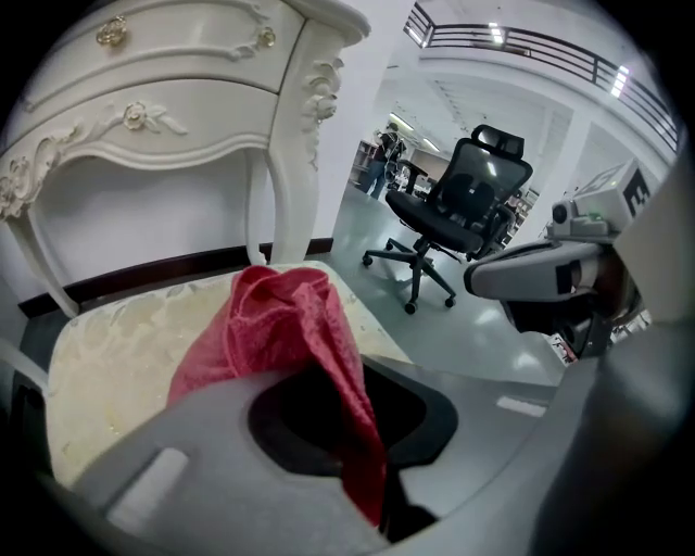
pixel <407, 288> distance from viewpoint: 99.2 centimetres
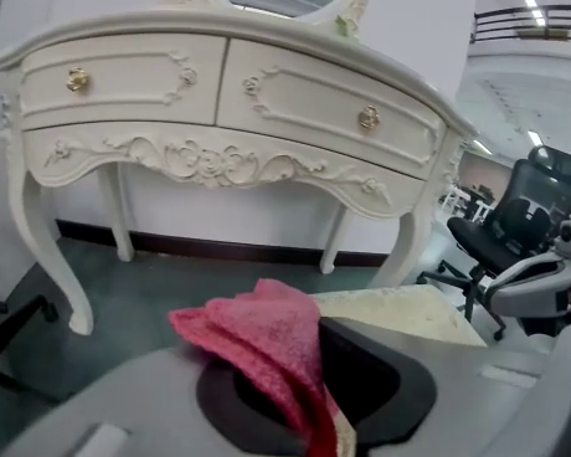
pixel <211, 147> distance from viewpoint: 24.5 centimetres
